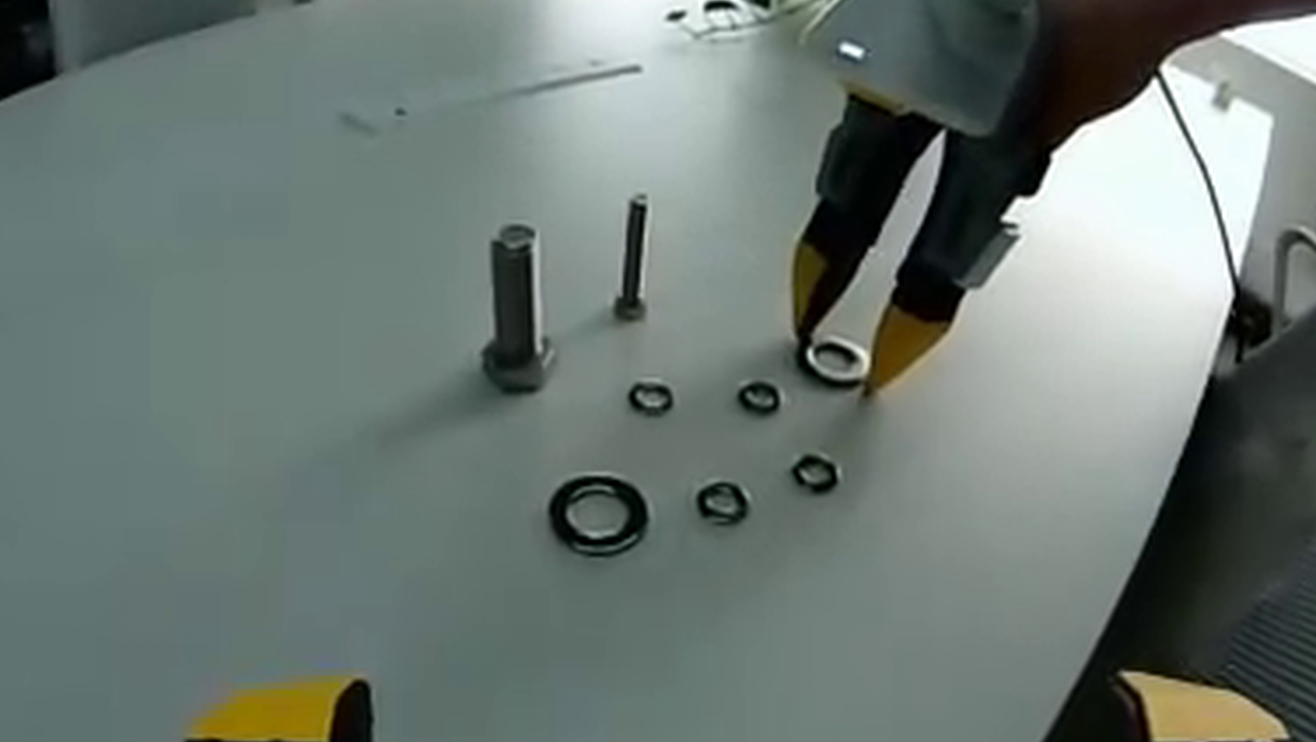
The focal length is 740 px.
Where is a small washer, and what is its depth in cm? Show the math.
Pixel: (593, 544)
Edge pixels: (551, 514), (645, 514)
Span in pixels = 645 - 551 = 94 px
True span ≈ 3.4 cm
Distance = focal length · true span / span in pixels = 740 · 3.4 / 94 = 26.8 cm
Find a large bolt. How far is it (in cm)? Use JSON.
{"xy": [516, 355], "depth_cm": 29.9}
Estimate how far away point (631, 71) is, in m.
0.692
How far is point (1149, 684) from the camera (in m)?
0.096
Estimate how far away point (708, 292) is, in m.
0.387
